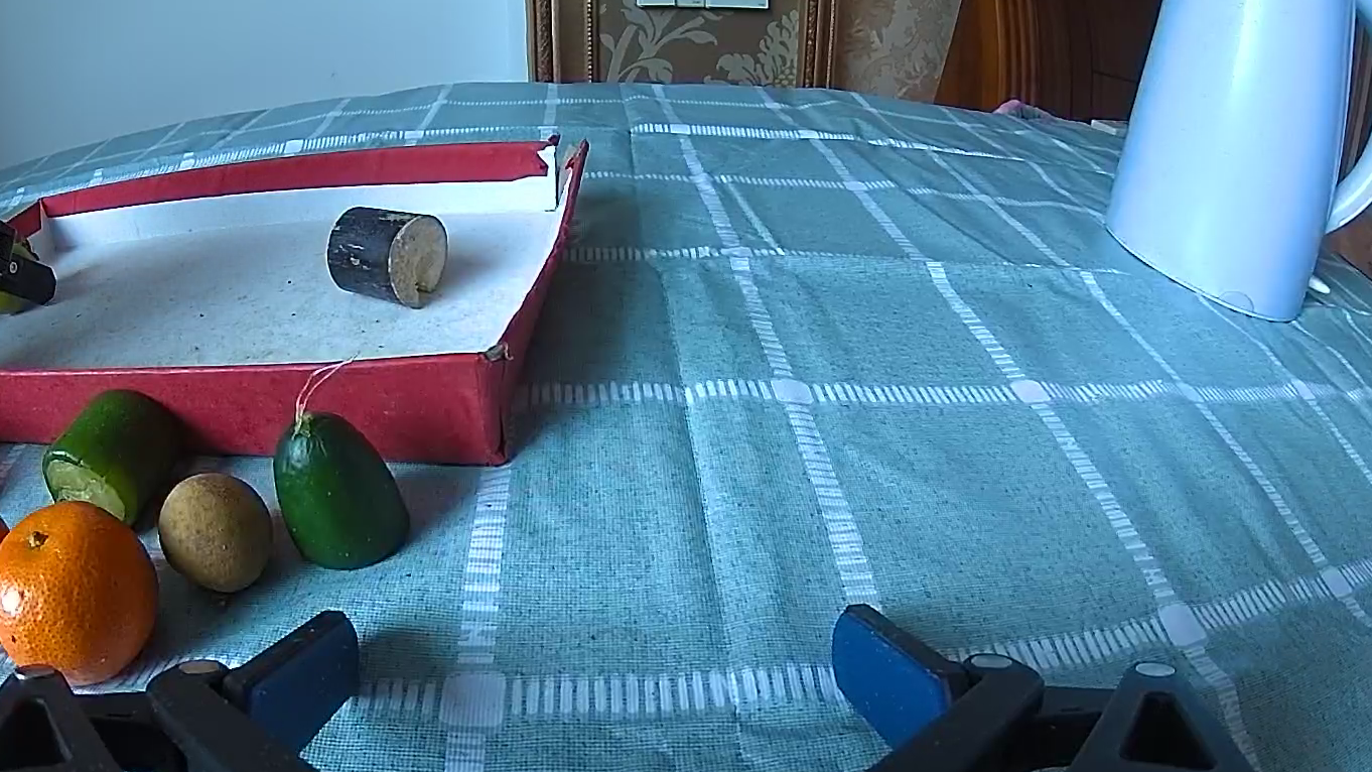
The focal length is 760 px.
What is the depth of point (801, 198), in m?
0.373
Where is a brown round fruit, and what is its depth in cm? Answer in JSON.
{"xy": [216, 530], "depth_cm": 15.4}
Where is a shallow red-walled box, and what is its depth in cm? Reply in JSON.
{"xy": [200, 398], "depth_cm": 18.7}
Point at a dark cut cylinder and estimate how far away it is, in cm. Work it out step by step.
Position in the image: (389, 258)
Edges: (375, 298), (397, 210)
Apparent size = √((397 - 375)² + (298 - 210)²) = 91 px
Actual size ≈ 3.3 cm
Depth = focal length · actual size / apparent size = 760 · 3.3 / 91 = 27.6 cm
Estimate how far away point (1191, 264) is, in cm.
31.0
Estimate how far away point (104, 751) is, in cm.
6.1
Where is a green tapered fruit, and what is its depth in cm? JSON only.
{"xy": [335, 489], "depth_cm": 16.1}
